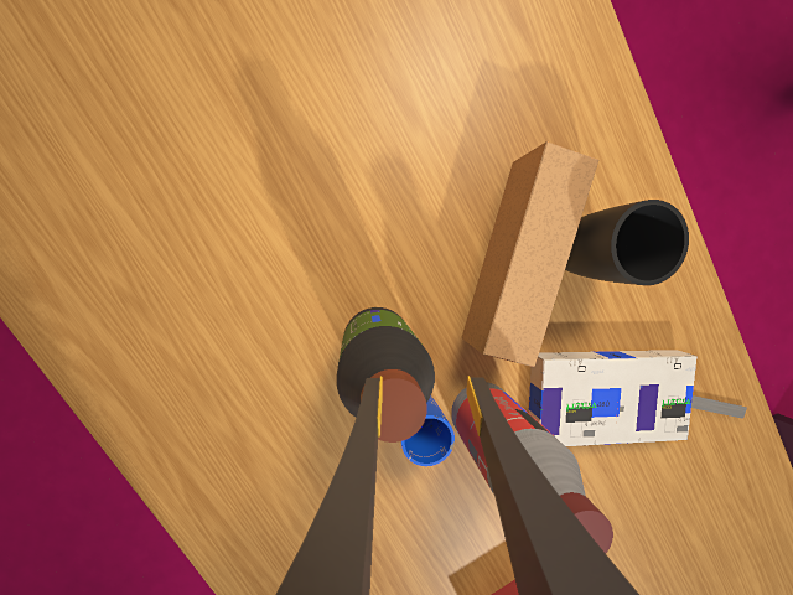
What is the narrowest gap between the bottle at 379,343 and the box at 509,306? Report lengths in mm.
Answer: Approximately 44 mm.
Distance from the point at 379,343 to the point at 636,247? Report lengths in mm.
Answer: Approximately 213 mm.
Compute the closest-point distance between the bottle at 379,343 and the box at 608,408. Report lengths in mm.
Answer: Approximately 109 mm.
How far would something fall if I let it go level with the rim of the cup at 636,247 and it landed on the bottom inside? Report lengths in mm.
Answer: Approximately 75 mm.
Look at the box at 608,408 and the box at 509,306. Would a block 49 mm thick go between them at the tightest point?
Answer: No.
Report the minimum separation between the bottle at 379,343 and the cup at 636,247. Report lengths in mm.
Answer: Approximately 132 mm.
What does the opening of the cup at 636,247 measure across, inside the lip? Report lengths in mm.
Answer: Approximately 48 mm.
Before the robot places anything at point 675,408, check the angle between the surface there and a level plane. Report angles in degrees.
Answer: Approximately 0 degrees.
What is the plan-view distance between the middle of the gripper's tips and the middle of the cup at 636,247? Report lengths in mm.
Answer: Approximately 171 mm.
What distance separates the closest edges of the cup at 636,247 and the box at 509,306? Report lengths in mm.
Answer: Approximately 7 mm.
